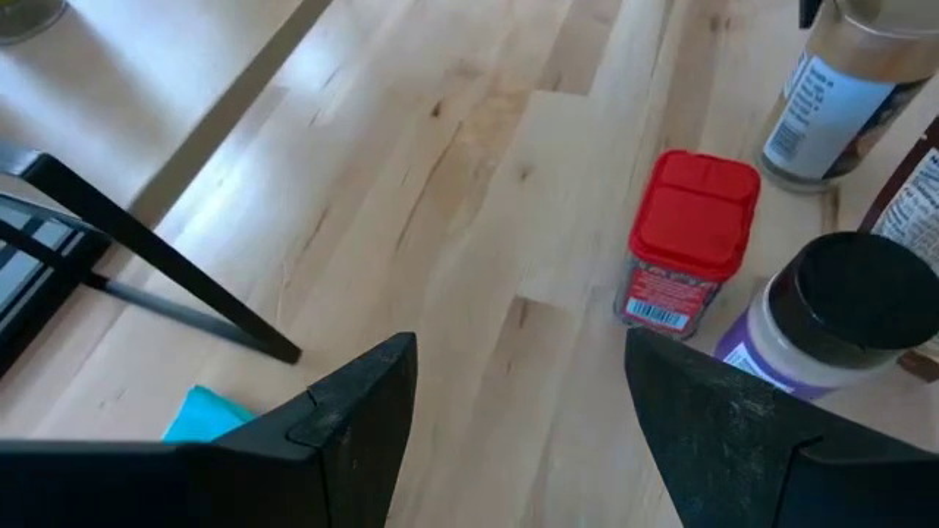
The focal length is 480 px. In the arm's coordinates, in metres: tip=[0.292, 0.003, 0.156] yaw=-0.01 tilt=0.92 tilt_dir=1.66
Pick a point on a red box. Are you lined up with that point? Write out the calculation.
Red box: at (690, 241)
Where the gripper would land if lowered straight down: (536, 471)
Error right in the image ≈ 0.074 m
Error up in the image ≈ 0.078 m
Image right, in the arm's axes = (cos(yaw), sin(yaw)) = (cos(-0.01), sin(-0.01)) = (1.000, -0.010)
Image up, in the arm's axes = (-sin(yaw), cos(yaw)) = (0.010, 1.000)
Move = error right · image right + error up · image up = 0.074 · (1.000, -0.010) + 0.078 · (0.010, 1.000) = (0.075, 0.077) m
New position = tip + move = (0.292, 0.003) + (0.075, 0.077) = (0.367, 0.080) m
Distance to move = √(0.075² + 0.077²) = 0.107 m
Lined up (within 0.02 m)? 0.107 ≥ 0.02, so no
